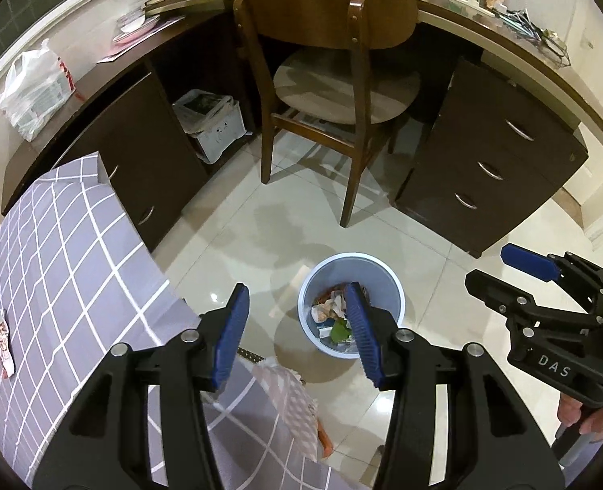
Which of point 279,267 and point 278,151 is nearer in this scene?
point 279,267

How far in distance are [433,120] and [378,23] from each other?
951 mm

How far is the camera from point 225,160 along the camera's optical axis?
1009 millimetres

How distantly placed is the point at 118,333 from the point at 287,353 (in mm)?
708

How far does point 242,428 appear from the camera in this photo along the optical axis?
0.297 ft

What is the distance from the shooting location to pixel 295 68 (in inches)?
25.70

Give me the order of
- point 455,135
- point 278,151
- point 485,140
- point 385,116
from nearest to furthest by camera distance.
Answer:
point 485,140 → point 455,135 → point 385,116 → point 278,151

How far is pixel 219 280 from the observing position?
84.3 cm

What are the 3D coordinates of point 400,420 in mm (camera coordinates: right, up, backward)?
(24, -44, -46)

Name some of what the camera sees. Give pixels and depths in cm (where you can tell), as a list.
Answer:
- pale blue trash bin (393, 300): 57.5 cm
- checked tablecloth (67, 268)
- white crate (212, 123): 83.1 cm
- wooden chair (328, 79): 62.0 cm
- white plastic bag (35, 91)

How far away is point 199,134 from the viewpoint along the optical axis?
2.667 feet

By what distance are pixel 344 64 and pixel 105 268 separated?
83.2cm

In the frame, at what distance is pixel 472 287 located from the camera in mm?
136

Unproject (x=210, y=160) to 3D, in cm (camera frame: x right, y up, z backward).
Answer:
(-37.9, 34.6, -94.2)

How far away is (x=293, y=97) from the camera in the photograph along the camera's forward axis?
0.616 metres

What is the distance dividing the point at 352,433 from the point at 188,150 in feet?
3.656

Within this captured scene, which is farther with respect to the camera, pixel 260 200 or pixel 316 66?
pixel 260 200

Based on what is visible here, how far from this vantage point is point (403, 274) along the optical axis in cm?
81.8
